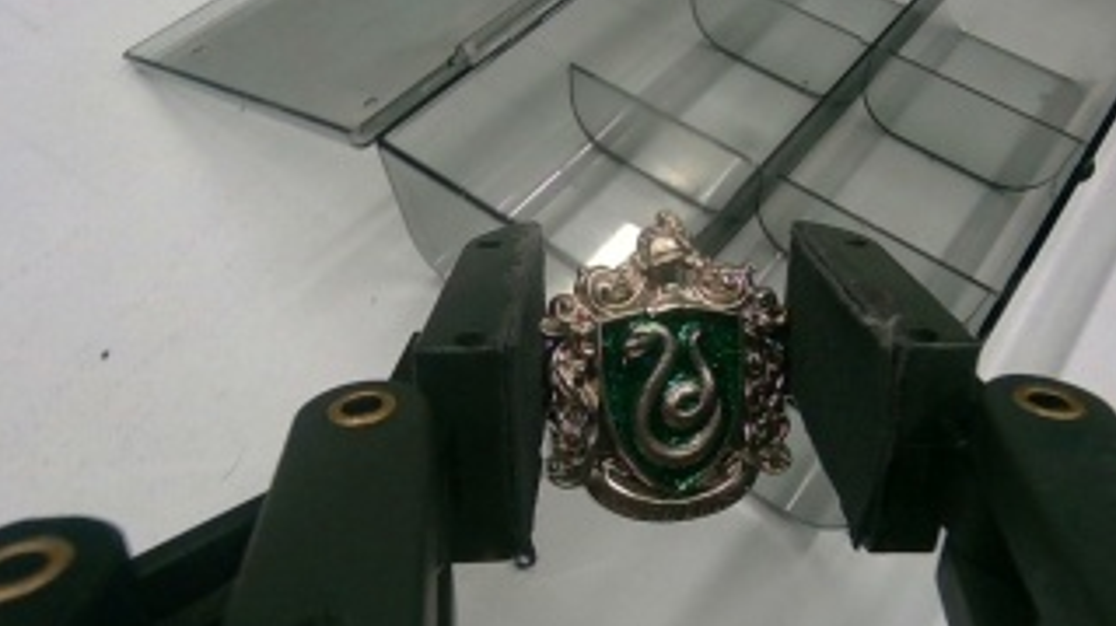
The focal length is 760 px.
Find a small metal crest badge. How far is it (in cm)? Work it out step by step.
Position in the image: (666, 326)
Edge pixels: (552, 370), (782, 364)
Apparent span = √((782 − 552)² + (370 − 364)²) = 230 px
True span ≈ 2.9 cm
Distance from the camera = focal length × true span / apparent span = 760 × 2.9 / 230 = 9.6 cm
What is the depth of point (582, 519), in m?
0.162
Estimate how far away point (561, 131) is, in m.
0.223
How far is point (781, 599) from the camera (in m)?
0.155
